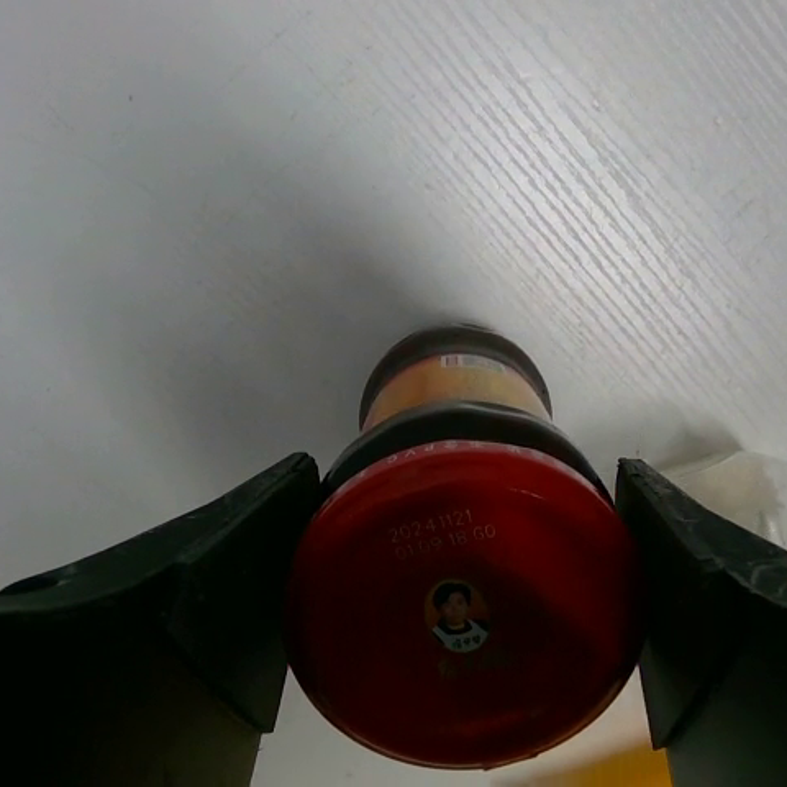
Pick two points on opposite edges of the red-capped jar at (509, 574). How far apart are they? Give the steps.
Physical size ~ 5.9 cm
Endpoints: (328, 494), (641, 633)
Size in pixels = sqrt((641 - 328)**2 + (633 - 494)**2) = 342 px
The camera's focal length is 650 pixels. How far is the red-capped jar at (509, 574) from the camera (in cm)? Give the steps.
Depth = focal length * physical size / size in pixels = 650 * 5.9 / 342 = 11.2 cm
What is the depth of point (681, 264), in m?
0.235
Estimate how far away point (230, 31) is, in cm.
20.2
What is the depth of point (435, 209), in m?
0.222
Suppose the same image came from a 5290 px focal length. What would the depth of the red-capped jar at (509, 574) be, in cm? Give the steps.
Depth = focal length * physical size / size in pixels = 5290 * 5.9 / 342 = 91.3 cm
